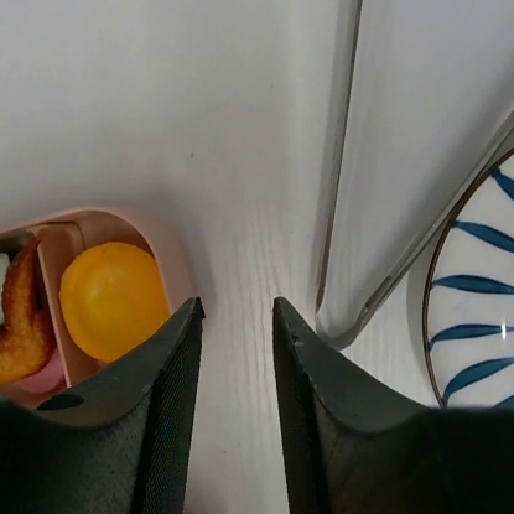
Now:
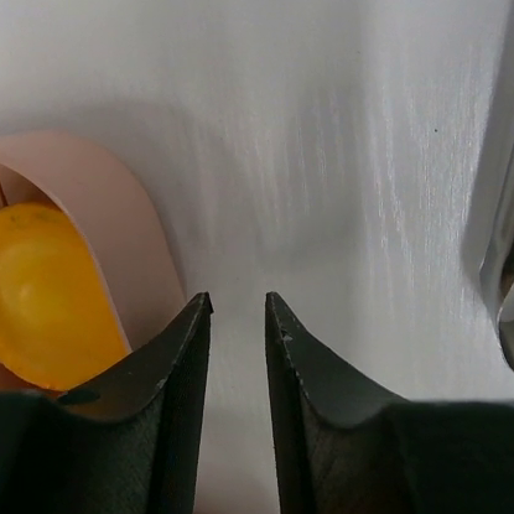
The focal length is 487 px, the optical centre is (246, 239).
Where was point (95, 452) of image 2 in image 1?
on the gripper
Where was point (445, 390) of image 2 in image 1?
hidden
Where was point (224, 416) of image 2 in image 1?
hidden
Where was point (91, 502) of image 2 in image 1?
on the gripper
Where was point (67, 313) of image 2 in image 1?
[124, 312]
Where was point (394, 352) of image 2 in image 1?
hidden
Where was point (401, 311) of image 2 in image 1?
hidden
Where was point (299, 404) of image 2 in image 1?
on the gripper
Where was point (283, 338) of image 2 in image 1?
on the gripper
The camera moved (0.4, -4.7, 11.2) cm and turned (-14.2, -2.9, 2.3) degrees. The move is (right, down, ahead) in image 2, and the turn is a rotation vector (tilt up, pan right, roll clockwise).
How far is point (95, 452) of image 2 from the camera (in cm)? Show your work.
In image 1: it moves with the camera, so can't triangulate
Depth by eye ≈ 4.5 cm
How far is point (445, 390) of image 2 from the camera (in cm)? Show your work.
In image 1: hidden, so can't triangulate
Depth by eye ≈ 15.4 cm
